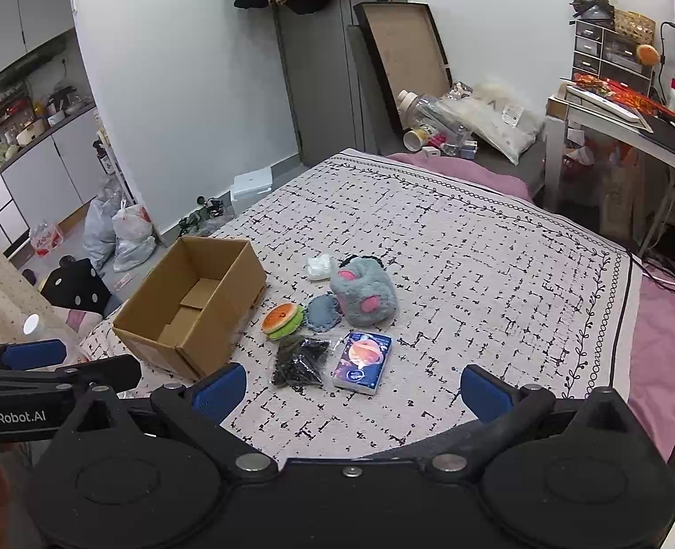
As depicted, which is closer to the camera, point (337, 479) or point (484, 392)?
point (337, 479)

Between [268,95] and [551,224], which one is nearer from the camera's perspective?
[551,224]

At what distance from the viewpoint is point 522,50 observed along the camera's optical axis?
726mm

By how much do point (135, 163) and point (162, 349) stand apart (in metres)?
1.263

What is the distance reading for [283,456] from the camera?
1.055ft

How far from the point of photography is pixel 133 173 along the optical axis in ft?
4.101

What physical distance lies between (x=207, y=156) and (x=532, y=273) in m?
1.480

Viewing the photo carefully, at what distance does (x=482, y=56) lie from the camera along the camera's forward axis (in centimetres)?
83.9

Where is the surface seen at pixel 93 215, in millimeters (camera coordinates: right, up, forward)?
(-1232, 303, 1343)

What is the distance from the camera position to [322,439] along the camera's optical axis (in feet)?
1.084

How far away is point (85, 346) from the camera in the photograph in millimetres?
482

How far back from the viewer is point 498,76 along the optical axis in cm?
84.6

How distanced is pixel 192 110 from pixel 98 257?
2.854 feet

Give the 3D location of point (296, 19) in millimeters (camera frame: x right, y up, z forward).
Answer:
(-207, 1193, 1227)

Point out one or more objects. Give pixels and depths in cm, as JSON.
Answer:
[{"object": "burger-shaped toy", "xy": [282, 320], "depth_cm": 43.2}, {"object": "blue tissue pack", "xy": [363, 362], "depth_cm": 37.2}, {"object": "grey-and-pink plush", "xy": [365, 297], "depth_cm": 39.6}, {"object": "open cardboard box", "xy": [190, 299], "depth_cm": 53.0}]

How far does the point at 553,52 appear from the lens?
2.145 ft

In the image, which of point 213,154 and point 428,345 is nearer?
point 428,345

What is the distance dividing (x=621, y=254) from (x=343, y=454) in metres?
0.568
